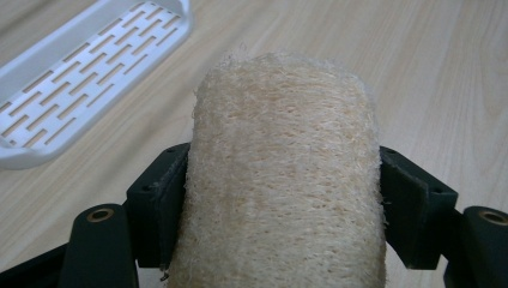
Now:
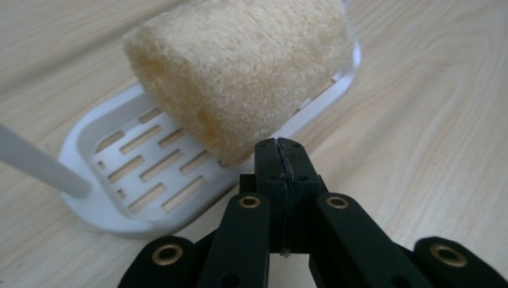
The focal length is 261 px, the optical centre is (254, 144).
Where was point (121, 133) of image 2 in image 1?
[9, 103]
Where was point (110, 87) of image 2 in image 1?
out of view
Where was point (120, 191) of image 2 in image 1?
[12, 141]
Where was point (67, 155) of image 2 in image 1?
out of view
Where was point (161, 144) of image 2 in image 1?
[41, 104]
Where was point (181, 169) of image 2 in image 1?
[58, 117]
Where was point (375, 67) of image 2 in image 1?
[214, 12]
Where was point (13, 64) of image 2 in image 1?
out of view
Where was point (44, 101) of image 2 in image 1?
out of view
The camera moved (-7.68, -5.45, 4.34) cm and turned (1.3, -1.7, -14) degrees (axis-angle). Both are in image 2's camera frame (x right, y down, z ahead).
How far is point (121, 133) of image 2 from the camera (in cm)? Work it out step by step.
In image 1: (9, 103)
Lens distortion: small
With the camera's turn undone = (9, 103) rotated by (-1.3, 1.7, 14) degrees = (40, 55)
Shift in x = 40 - 121 = -81 px
Pixels from centre = 40 - 254 = -214 px
Depth = (focal length * move right - pixels from centre * move ahead) / shift = (261 * (-7.68) - (-214) * 4.34) / (-81) = (-2004.48 - (-928.76)) / (-81) = -1075.72 / (-81) = 13.3 cm
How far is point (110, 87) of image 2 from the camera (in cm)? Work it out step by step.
In image 1: out of view, so can't triangulate
Depth by eye ~ 14.4 cm
